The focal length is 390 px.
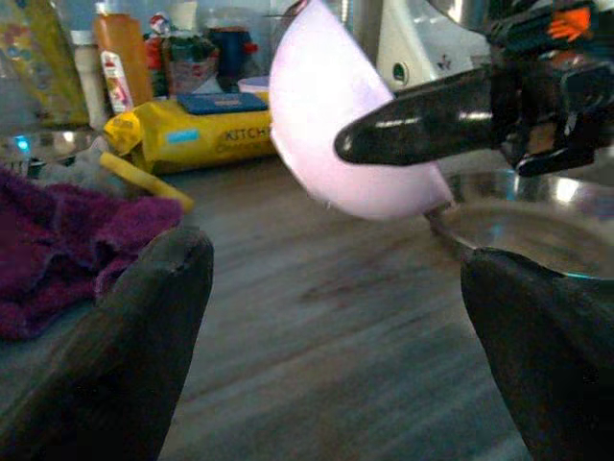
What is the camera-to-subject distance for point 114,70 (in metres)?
0.445

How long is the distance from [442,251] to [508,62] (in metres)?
0.140

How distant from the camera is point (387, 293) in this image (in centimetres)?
21.9

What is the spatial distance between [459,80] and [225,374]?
15.6cm

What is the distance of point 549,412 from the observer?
2.64 inches

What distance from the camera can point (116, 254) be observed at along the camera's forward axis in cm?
21.5

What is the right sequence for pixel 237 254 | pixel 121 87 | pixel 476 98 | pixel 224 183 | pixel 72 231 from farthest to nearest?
pixel 121 87 > pixel 224 183 > pixel 237 254 > pixel 72 231 > pixel 476 98

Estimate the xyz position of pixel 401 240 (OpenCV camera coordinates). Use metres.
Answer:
(0.063, 0.007, 0.271)

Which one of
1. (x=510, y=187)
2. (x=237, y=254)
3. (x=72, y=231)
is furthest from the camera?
(x=510, y=187)

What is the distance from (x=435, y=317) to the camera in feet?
0.658

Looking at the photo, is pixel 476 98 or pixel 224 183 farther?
pixel 224 183

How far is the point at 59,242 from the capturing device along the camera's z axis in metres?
0.211

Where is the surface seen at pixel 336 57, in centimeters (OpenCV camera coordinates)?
(1.1, -7.6, 16.7)

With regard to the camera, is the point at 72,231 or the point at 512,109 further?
the point at 72,231

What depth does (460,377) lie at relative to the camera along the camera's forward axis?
16.7cm

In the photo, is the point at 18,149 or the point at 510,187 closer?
the point at 510,187

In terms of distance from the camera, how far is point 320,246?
0.264 m

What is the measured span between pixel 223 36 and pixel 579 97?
59.4cm

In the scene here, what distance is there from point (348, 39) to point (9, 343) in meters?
0.216

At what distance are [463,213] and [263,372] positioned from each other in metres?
0.193

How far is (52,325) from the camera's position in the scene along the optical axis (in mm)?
195

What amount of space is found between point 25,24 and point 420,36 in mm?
526

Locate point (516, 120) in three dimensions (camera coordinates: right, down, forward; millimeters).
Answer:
(79, -43, 148)
